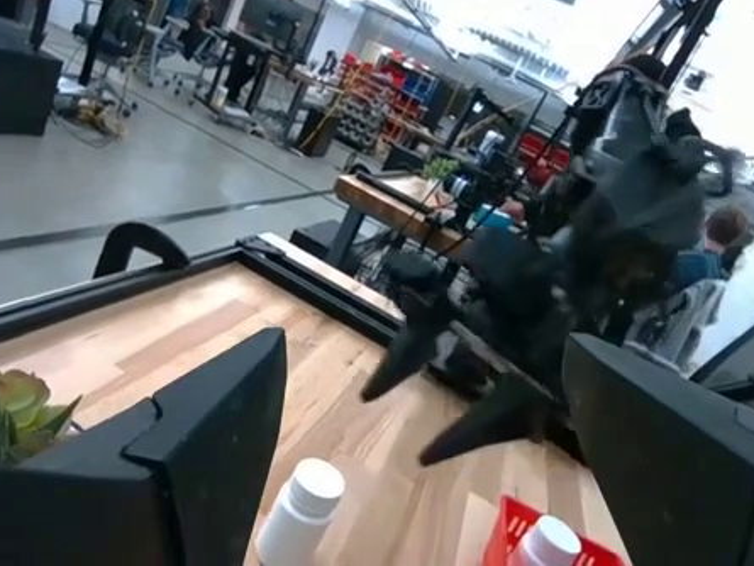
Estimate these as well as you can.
Would a rightward sideways sweep of the gripper, in the camera's view, be the direction that could clip the white cap located at column 317, row 482?

no

Is the horizontal gap from the red basket located at column 517, row 517 to the right edge bigger than half the image width?

no

Suppose a camera move to centre the red basket located at column 517, row 517 is too small. Which side of centre will the red basket located at column 517, row 517 still be on, left or right?

right

